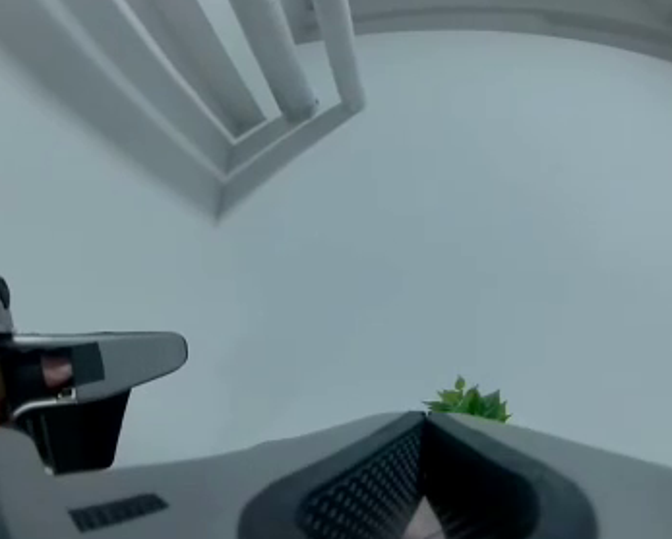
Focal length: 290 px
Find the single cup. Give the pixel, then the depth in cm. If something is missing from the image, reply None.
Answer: None
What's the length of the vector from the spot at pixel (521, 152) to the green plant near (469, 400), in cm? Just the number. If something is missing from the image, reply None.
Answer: 77.1
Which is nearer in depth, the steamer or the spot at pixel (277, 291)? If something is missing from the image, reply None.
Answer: None
